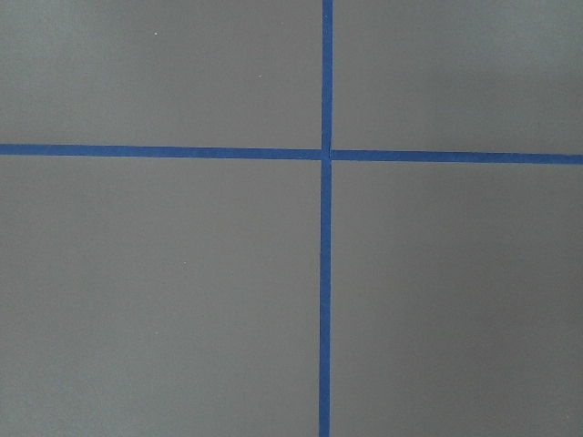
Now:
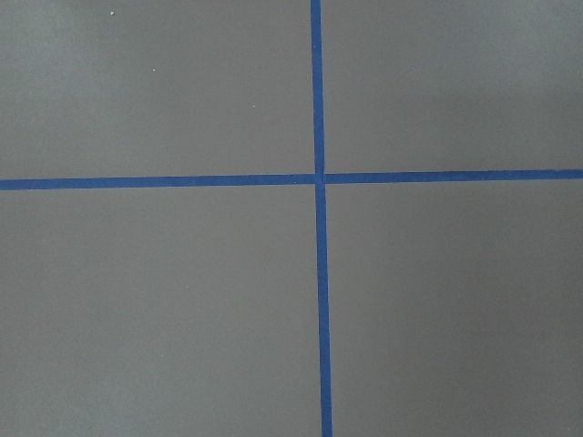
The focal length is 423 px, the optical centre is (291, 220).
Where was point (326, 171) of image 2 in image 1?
[333, 147]
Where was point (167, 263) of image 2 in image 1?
[164, 237]
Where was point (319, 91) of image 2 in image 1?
[328, 64]
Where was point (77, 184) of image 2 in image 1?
[72, 151]
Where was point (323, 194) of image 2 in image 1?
[329, 171]
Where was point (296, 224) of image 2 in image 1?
[300, 201]
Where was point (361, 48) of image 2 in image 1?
[373, 21]
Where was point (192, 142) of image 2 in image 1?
[194, 111]
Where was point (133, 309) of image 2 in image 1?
[128, 284]
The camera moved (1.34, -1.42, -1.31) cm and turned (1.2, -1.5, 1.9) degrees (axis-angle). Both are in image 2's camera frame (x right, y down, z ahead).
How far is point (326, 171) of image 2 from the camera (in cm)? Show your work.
Same point in image 1: (333, 147)
Lens distortion: small
Without the rotation = (333, 147) rotated by (-1.2, 1.5, -1.9) degrees = (342, 154)
Disparity in y = 154 − 171 = -17 px
Pixels from centre = 154 − 220 = -66 px
Depth = (focal length × move down − pixels from centre × move ahead) ÷ disparity = (423 × (-1.42) − (-66) × (-1.31)) ÷ (-17) = (-600.66 − 86.46) ÷ (-17) = -687.12 ÷ (-17) = 40.4 cm
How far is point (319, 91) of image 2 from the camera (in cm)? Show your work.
Same point in image 1: (328, 64)
Lens distortion: small
Without the rotation = (328, 64) rotated by (-1.2, 1.5, -1.9) degrees = (334, 72)
Disparity in y = 72 − 91 = -19 px
Pixels from centre = 72 − 220 = -148 px
Depth = (focal length × move down − pixels from centre × move ahead) ÷ disparity = (423 × (-1.42) − (-148) × (-1.31)) ÷ (-19) = (-600.66 − 193.88) ÷ (-19) = -794.54 ÷ (-19) = 41.8 cm
